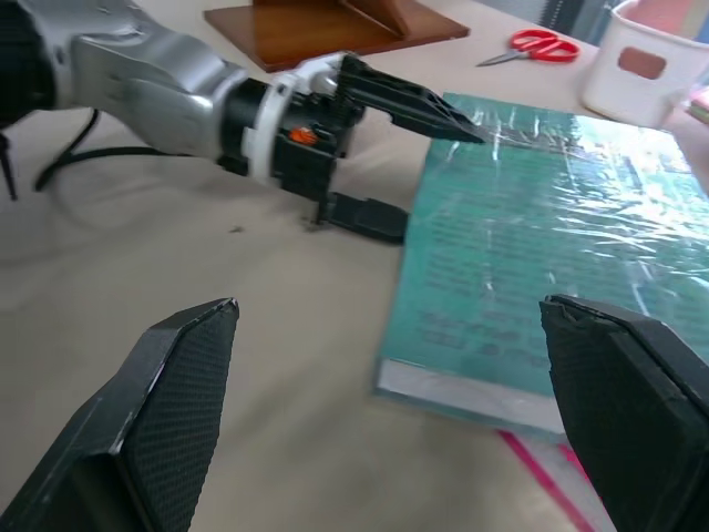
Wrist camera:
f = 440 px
Which is more close to camera, the spot at pixel column 603, row 90 or the spot at pixel column 600, row 190?
The spot at pixel column 600, row 190.
Which is more close to camera, the spot at pixel column 195, row 115 or the spot at pixel column 394, row 311?
The spot at pixel column 394, row 311.
Which is more close to camera, the spot at pixel column 525, row 480 or the spot at pixel column 452, row 29?
The spot at pixel column 525, row 480.
